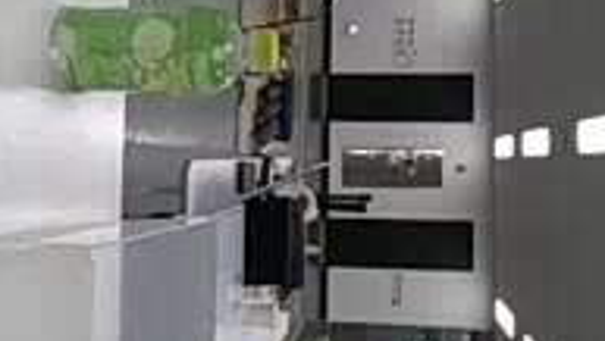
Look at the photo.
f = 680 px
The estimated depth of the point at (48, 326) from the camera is 0.35 metres.
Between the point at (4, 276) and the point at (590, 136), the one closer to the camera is the point at (4, 276).
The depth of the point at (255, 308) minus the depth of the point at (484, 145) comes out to -7.09 metres.
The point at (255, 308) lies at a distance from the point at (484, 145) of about 7.54 metres.
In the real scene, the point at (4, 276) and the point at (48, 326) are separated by 0.03 metres, point to point.
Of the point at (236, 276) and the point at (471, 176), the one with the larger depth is the point at (471, 176).
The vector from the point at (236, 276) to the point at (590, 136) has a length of 4.82 metres.
